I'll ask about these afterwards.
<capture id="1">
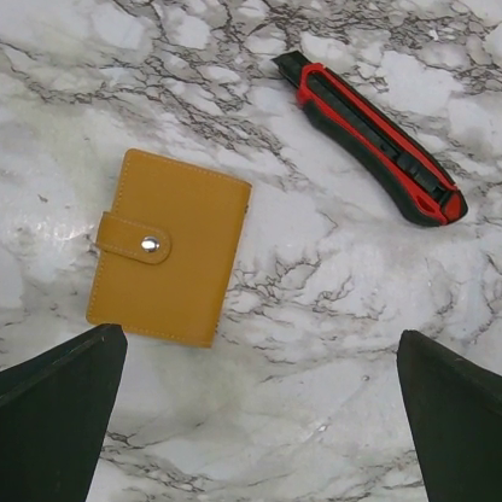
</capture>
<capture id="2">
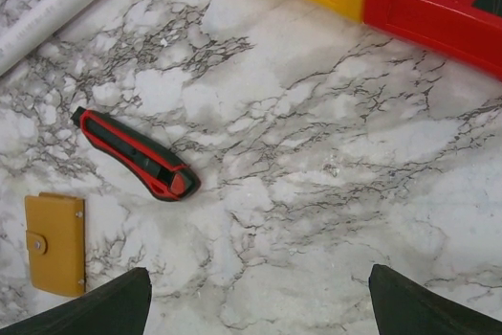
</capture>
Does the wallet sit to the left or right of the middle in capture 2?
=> left
